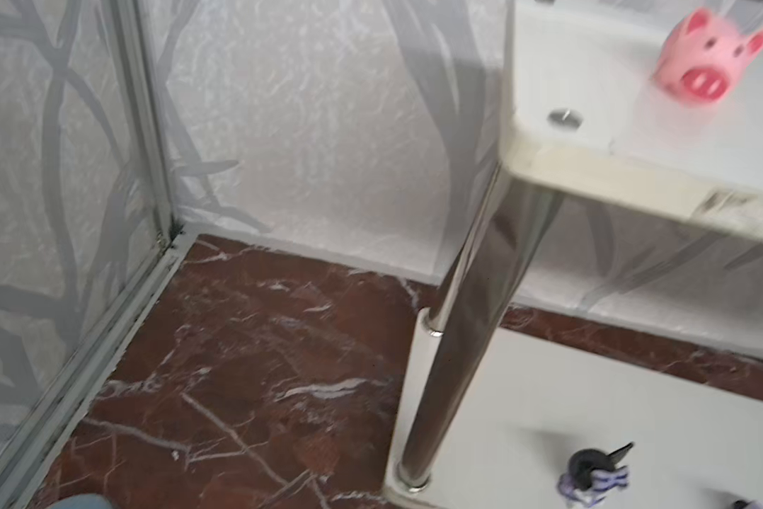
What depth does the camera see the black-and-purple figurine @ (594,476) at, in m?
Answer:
~0.348 metres
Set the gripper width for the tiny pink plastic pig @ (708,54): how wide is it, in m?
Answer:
~0.034 metres
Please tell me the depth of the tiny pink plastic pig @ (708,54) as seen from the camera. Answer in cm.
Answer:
~20.0 centimetres
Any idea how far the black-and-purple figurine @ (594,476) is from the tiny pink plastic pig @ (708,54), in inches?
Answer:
~10.4 inches
